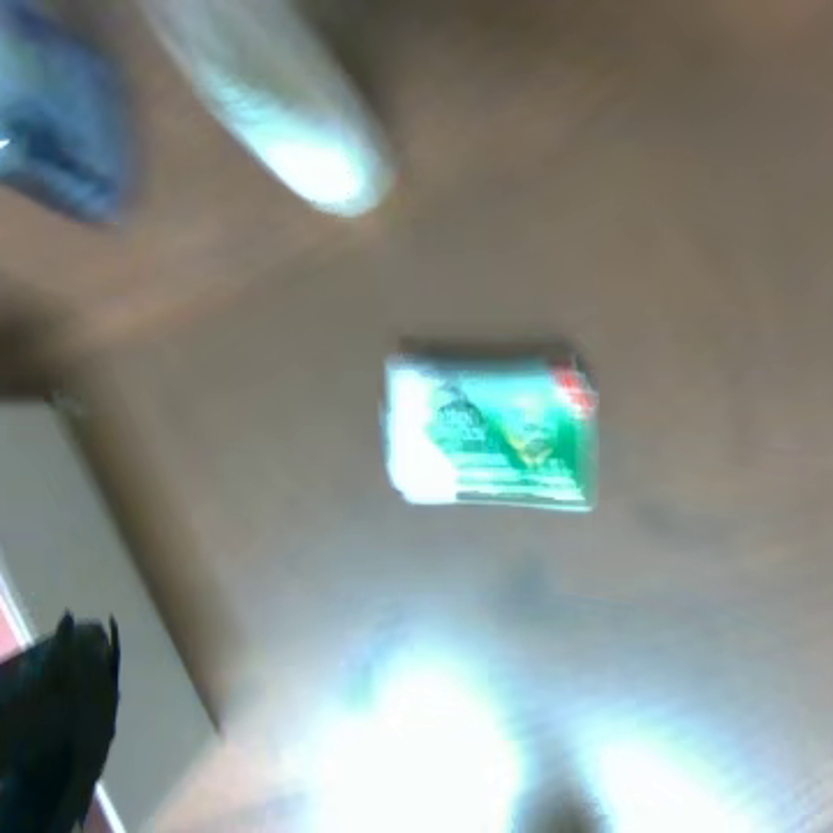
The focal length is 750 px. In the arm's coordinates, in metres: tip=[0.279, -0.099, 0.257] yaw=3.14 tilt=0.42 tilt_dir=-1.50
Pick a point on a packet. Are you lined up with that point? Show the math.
Packet: at (489, 433)
Going straight down, the gripper lands at: (502, 488)
Gap right in the image ≈ -0.006 m
Gap up in the image ≈ 0.025 m
Image right, in the arm's axes = (cos(yaw), sin(yaw)) = (cos(3.14), sin(3.14)) = (-1.000, 0.002)
Image up, in the arm's axes = (-sin(yaw), cos(yaw)) = (-0.002, -1.000)
Move = gap right × image right + gap up × image up = -0.006 × (-1.000, 0.002) + 0.025 × (-0.002, -1.000) = (0.006, -0.025) m
New position = tip + move = (0.279, -0.099) + (0.006, -0.025) = (0.285, -0.124) m
Length of the move = √(0.006² + (-0.025)²) = 0.026 m
Lined up (within 0.02 m)? 0.026 ≥ 0.02, so no
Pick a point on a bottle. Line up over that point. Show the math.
Bottle: at (3, 93)
Going straight down, the gripper lands at: (502, 488)
Gap right in the image ≈ -0.189 m
Gap up in the image ≈ 0.155 m
Image right, in the arm's axes = (cos(yaw), sin(yaw)) = (cos(3.14), sin(3.14)) = (-1.000, 0.002)
Image up, in the arm's axes = (-sin(yaw), cos(yaw)) = (-0.002, -1.000)
Move = gap right × image right + gap up × image up = -0.189 × (-1.000, 0.002) + 0.155 × (-0.002, -1.000) = (0.189, -0.155) m
New position = tip + move = (0.279, -0.099) + (0.189, -0.155) = (0.468, -0.254) m
Length of the move = √(0.189² + (-0.155)²) = 0.244 m
Lined up already (within 0.02 m)? 0.244 ≥ 0.02, so no
